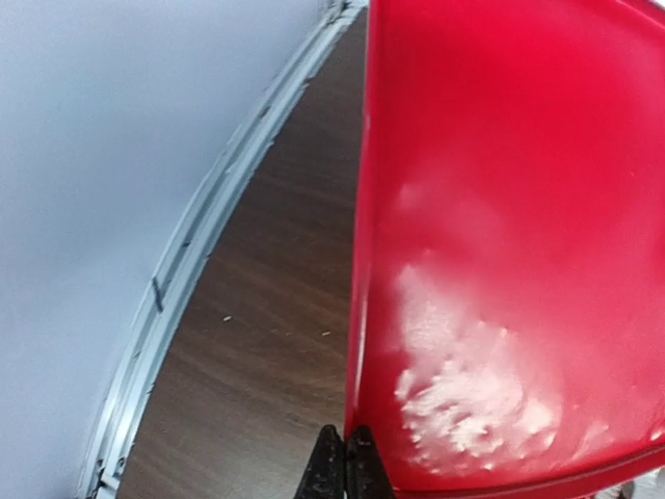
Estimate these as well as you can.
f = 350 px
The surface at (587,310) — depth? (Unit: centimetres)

11

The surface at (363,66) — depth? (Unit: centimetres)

35

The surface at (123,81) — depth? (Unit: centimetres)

17

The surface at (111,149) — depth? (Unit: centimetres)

19

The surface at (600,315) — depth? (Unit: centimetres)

11

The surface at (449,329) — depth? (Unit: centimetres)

10

